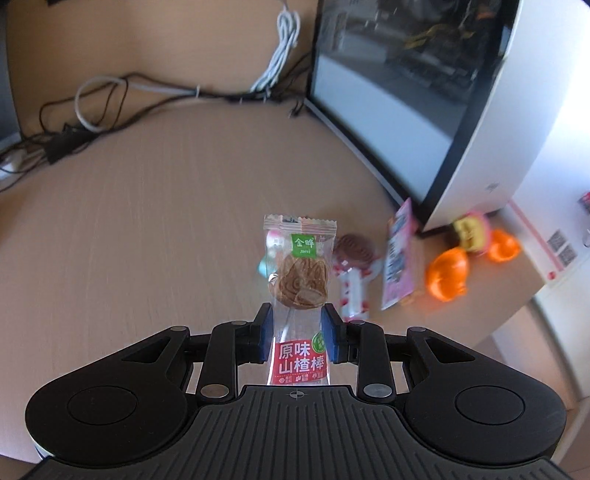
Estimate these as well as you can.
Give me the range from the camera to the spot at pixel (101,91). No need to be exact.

37 cm

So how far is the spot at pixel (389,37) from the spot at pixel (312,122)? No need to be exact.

23 cm

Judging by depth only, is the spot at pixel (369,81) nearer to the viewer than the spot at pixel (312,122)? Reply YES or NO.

YES

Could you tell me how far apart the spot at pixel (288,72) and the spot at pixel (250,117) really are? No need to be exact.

14 cm

